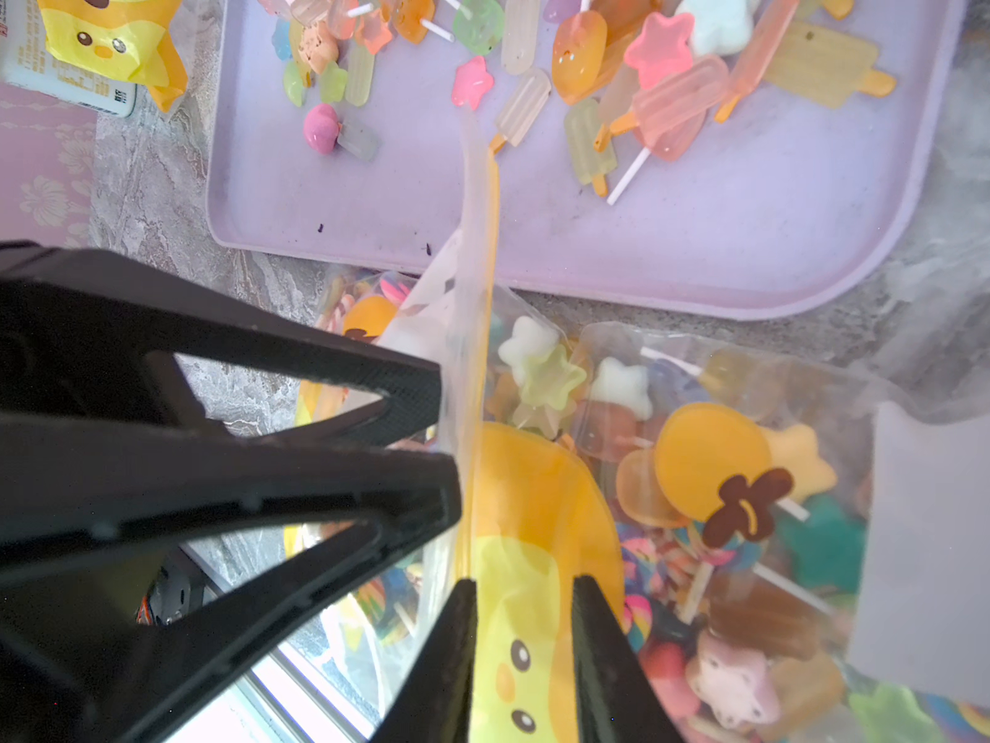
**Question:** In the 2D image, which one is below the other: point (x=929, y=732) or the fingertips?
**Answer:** point (x=929, y=732)

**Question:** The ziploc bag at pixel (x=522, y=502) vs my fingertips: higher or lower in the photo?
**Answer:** higher

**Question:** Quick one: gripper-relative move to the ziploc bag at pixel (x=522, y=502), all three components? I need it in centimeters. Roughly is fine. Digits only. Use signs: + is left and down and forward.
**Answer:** (0, 0, 3)

